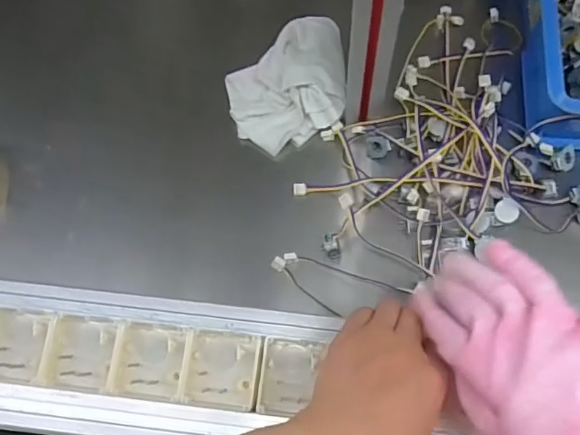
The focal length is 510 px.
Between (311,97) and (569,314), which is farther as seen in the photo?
(311,97)

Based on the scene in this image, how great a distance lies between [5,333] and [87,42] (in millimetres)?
1839

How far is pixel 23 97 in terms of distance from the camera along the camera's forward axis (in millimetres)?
1690

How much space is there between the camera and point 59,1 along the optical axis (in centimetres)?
178.9

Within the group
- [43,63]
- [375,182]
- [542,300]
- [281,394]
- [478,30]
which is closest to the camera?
[542,300]

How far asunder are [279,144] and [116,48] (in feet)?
5.938

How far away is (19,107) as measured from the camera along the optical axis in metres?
1.667

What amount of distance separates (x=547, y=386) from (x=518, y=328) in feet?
0.103

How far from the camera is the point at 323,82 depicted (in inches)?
21.93

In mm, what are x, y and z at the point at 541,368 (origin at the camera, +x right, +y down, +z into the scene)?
(130, 78, 256)

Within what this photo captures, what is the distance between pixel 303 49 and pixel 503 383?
44.5 cm

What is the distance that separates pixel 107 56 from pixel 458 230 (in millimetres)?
1903

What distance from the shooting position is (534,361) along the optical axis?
258 mm

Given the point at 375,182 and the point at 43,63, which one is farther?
the point at 43,63

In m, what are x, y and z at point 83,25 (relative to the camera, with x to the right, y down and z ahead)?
(-0.766, -0.715, 1.934)

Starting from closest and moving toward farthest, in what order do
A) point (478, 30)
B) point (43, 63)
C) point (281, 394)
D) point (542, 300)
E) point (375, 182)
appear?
point (542, 300), point (281, 394), point (375, 182), point (478, 30), point (43, 63)

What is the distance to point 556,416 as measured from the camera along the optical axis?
0.252 meters

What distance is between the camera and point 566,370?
0.835 feet

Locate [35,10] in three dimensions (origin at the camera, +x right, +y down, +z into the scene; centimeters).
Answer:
(-83.3, -68.0, 171.6)

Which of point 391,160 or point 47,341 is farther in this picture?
point 391,160

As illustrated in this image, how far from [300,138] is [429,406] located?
13.94 inches

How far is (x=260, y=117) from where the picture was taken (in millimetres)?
576

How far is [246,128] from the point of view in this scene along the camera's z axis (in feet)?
1.885
